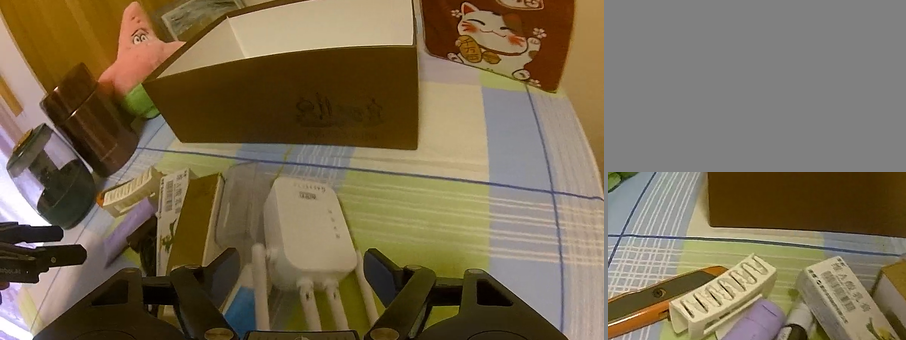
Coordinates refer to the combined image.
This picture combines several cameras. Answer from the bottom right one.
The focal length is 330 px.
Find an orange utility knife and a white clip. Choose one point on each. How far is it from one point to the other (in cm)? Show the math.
Orange utility knife: pixel (646, 302), depth ~ 26.2 cm
White clip: pixel (723, 298), depth ~ 24.0 cm
Gap in the image plane ~ 6.6 cm
Depth gap = 26.2 - 24.0 = 2.2 cm
Straight-line distance = sqrt(gap in the image plane**2 + depth gap**2) = sqrt(6.6**2 + 2.2**2) = 7.0 cm
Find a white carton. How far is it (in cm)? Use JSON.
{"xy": [858, 329], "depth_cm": 23.6}
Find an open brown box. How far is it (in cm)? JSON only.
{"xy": [849, 187], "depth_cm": 30.5}
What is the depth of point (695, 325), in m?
0.223
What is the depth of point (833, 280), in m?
0.254
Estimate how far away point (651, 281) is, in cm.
30.3
